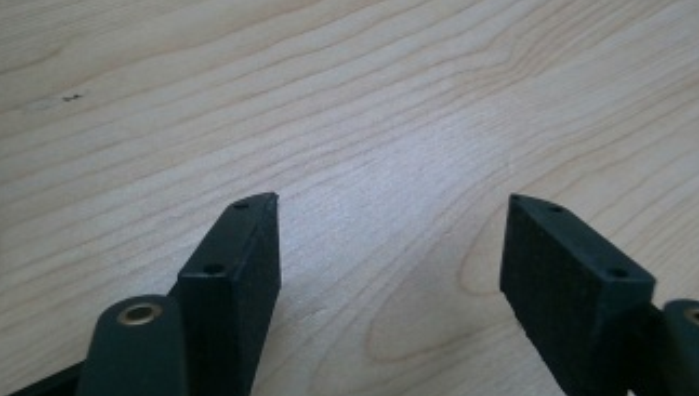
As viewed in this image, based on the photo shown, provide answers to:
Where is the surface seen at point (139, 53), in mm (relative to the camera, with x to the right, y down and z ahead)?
(-67, -46, 149)

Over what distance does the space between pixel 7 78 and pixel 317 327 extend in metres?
0.119

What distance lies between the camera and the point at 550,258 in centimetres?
8.2

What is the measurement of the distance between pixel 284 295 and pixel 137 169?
0.178ft

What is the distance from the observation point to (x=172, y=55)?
0.492ft

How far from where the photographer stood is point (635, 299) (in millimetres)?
68

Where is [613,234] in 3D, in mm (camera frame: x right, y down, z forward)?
(75, 10, 133)

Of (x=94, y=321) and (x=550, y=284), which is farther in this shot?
(x=94, y=321)

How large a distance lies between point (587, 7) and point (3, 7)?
21.0 cm

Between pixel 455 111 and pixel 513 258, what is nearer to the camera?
pixel 513 258

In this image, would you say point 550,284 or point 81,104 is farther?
point 81,104

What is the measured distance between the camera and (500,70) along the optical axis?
0.161 meters

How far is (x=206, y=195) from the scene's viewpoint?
126 mm

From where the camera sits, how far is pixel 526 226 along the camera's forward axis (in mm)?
90

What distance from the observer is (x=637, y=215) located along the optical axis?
0.137 m

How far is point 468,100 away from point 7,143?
13.6 cm

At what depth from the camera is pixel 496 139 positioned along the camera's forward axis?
0.477 ft

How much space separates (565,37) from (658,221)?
2.99 inches

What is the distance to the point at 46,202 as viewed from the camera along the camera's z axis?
12.1 cm

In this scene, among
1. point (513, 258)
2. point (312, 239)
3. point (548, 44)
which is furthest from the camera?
point (548, 44)

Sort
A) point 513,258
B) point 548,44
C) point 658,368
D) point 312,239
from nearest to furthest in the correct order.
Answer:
point 658,368 < point 513,258 < point 312,239 < point 548,44

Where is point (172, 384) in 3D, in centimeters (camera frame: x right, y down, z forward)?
(-2.1, 2.2, 5.4)

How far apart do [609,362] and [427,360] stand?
46 millimetres
